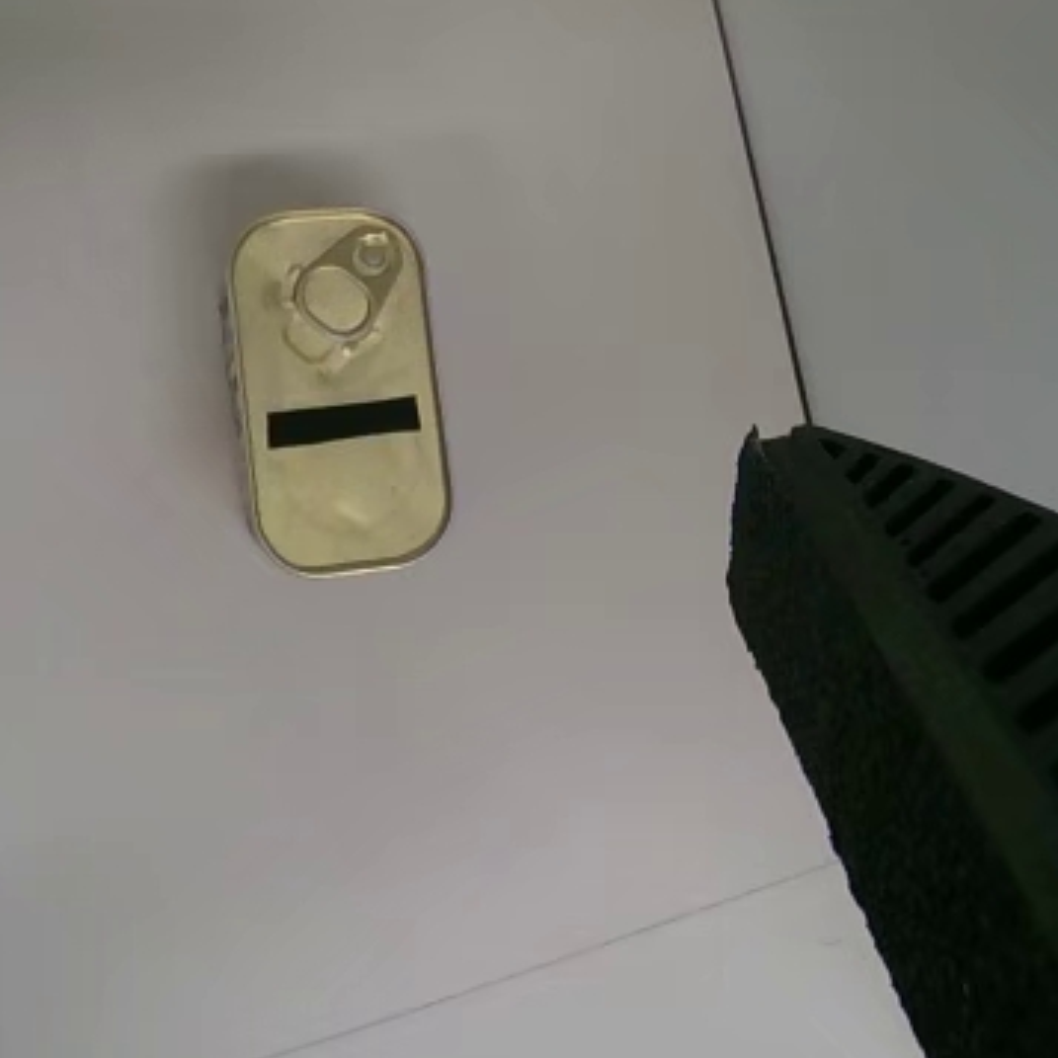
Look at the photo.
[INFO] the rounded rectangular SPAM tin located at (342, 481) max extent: 10.2 cm
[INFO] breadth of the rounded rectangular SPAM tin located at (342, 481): 5.7 cm
